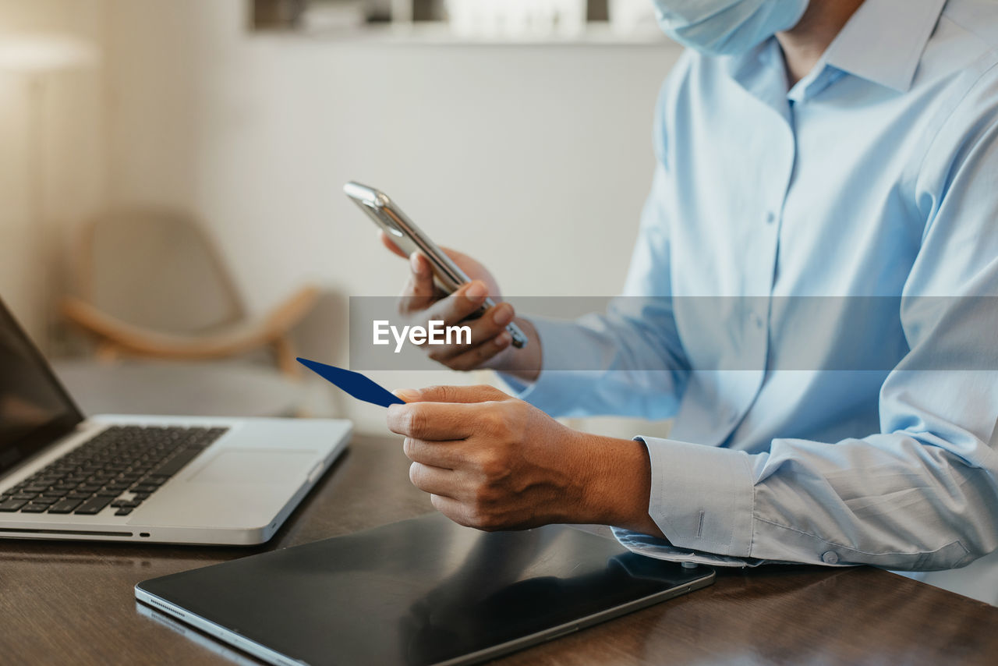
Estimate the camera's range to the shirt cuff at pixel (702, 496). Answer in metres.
Looks like 0.811m.
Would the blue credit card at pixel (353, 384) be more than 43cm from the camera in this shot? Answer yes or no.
Yes.
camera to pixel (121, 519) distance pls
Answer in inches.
Looks like 32.0in.
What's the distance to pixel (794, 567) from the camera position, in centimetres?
Its depth is about 80.8cm.
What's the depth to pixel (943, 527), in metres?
Looks like 0.841m.
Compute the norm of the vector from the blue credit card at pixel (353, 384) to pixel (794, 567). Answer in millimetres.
285mm
